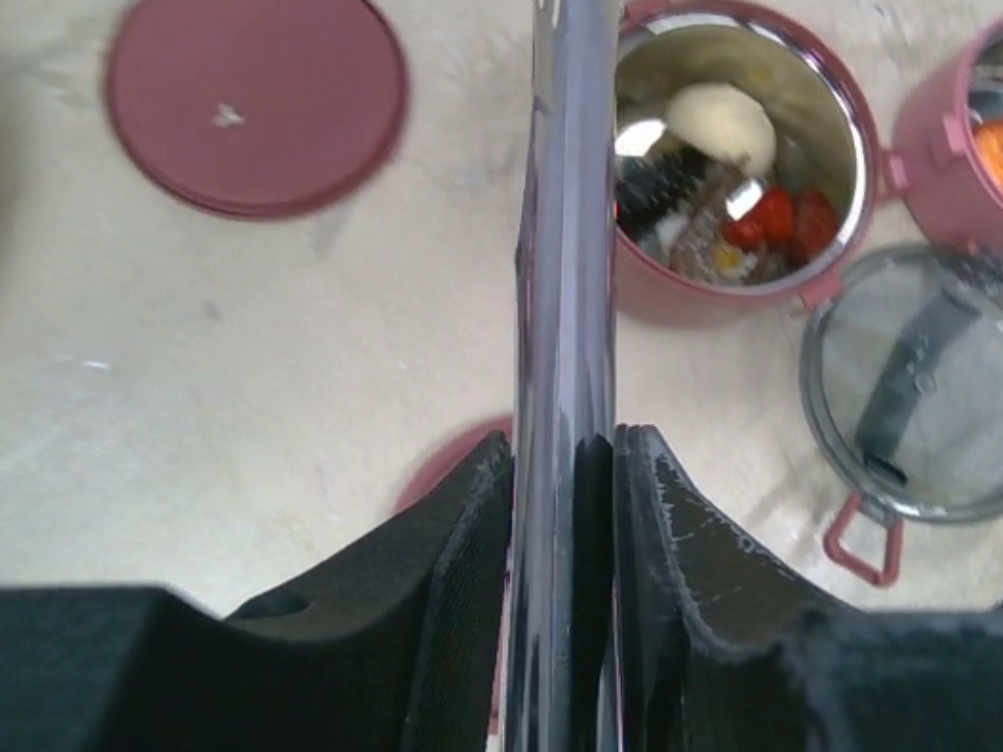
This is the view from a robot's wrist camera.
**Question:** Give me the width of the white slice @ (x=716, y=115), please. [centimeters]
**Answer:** Something like 4 cm.

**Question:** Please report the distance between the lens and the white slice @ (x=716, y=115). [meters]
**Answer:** Estimated at 0.41 m.

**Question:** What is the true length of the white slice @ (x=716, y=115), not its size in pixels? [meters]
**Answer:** It measures roughly 0.06 m.

